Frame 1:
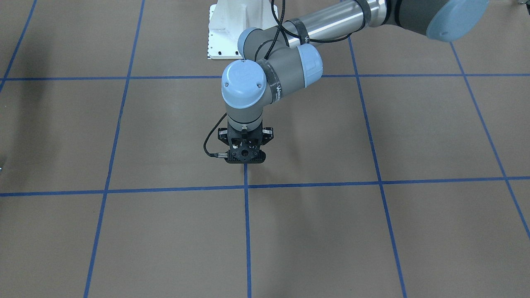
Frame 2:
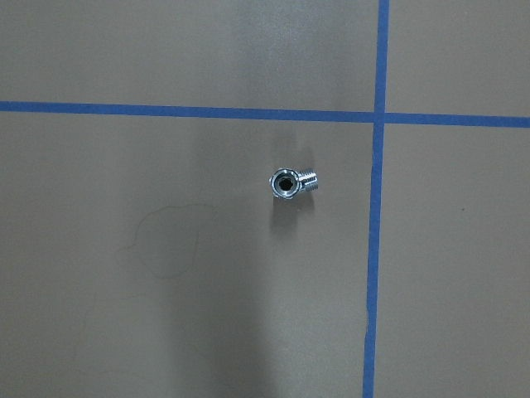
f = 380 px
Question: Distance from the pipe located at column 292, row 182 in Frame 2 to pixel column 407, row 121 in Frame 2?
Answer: roughly 13 cm

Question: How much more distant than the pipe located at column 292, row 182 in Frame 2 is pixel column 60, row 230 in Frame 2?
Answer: My estimate is 5 cm.

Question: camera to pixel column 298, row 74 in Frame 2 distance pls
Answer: Pixel column 298, row 74 in Frame 2 sits about 37 cm away.

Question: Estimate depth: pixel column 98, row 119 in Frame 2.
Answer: Close to 38 cm.

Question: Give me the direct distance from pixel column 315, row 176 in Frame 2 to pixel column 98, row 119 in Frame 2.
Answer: Best guess: 22 cm.

